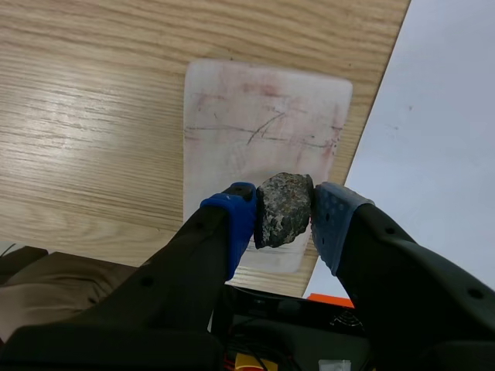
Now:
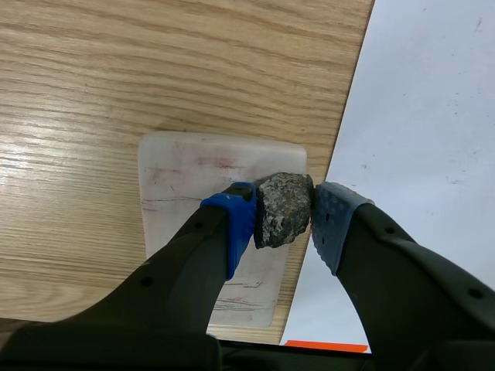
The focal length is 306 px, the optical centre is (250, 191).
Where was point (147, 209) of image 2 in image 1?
[189, 137]
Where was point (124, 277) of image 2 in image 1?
[158, 215]
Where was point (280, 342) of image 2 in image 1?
[303, 295]
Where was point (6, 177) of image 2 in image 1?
[57, 104]
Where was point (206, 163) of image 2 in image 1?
[252, 91]
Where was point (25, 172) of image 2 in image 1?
[75, 100]
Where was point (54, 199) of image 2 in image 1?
[99, 129]
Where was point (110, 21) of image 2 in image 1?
out of view
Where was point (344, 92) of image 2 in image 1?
[397, 23]
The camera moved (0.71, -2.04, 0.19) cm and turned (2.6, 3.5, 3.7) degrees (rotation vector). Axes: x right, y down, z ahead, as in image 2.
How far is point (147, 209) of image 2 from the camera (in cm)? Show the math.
Same point in image 1: (189, 137)
Lens distortion: small
Without the rotation = (189, 137) rotated by (-2.6, -3.5, -3.7) degrees = (167, 155)
Shift in y = 155 - 209 = -54 px
Pixels from centre = 155 - 191 = -36 px
Depth = (focal length * move down - pixels from centre * move ahead) / shift = (306 * (-2.04) - (-36) * 0.19) / (-54) = (-624.24 - (-6.84)) / (-54) = -617.4 / (-54) = 11.4 cm
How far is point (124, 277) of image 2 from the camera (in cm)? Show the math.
Same point in image 1: (158, 215)
Lens distortion: small
Without the rotation = (158, 215) rotated by (-2.6, -3.5, -3.7) degrees = (139, 236)
Shift in y = 236 - 277 = -41 px
Pixels from centre = 236 - 191 = 45 px
Depth = (focal length * move down - pixels from centre * move ahead) / shift = (306 * (-2.04) - 45 * 0.19) / (-41) = (-624.24 - 8.55) / (-41) = -632.79 / (-41) = 15.4 cm
